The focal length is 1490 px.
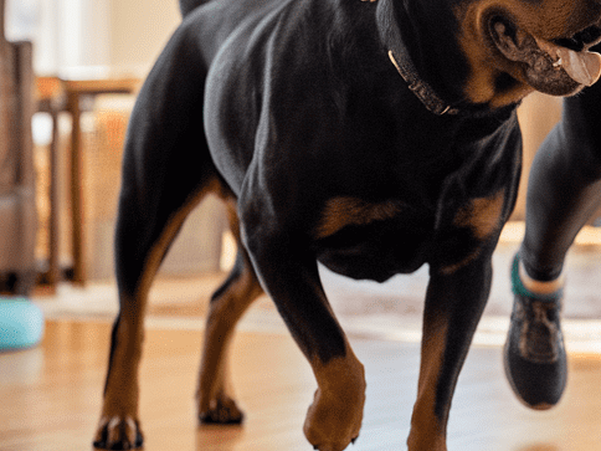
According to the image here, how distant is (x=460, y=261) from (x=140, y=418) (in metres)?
0.90

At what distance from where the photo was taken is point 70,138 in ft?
14.7

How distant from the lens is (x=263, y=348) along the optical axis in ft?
10.5

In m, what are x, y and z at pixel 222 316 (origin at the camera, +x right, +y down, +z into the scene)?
(-0.12, 0.14, 2.35)

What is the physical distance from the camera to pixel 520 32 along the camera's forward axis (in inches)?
58.8

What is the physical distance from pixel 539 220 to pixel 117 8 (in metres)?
4.50

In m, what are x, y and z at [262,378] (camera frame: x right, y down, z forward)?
(-0.07, 0.28, 2.83)

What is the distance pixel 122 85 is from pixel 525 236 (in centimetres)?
253

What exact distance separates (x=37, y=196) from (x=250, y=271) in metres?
2.37

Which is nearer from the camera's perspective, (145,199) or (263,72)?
(263,72)

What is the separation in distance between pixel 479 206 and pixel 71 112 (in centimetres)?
290

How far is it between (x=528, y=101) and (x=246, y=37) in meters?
3.93

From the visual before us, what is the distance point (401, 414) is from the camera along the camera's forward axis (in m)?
2.45

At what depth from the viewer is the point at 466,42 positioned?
5.03 ft

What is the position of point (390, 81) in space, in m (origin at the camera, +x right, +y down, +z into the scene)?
(0.10, -0.16, 1.62)

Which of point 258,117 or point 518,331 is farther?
point 518,331

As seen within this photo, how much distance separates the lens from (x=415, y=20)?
157cm

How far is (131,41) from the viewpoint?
20.9 ft

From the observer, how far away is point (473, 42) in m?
1.53

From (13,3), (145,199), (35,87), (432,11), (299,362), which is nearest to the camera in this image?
(432,11)

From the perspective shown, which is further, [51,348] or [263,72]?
[51,348]

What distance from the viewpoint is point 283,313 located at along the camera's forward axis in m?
1.73

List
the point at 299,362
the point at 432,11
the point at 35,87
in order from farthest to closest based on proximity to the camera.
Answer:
the point at 35,87 → the point at 299,362 → the point at 432,11
